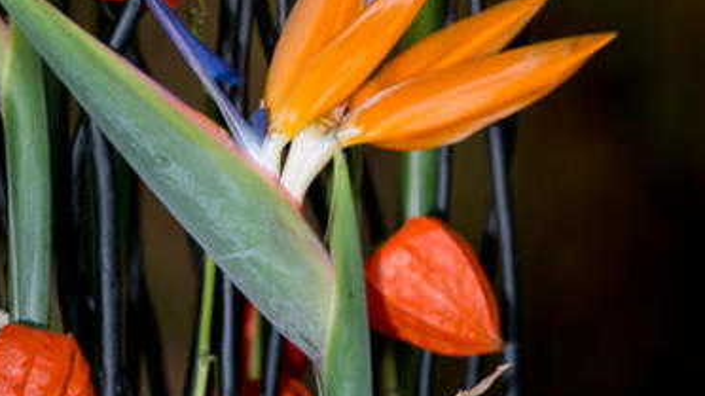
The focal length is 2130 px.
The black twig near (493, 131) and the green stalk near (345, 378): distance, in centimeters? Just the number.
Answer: 12.1
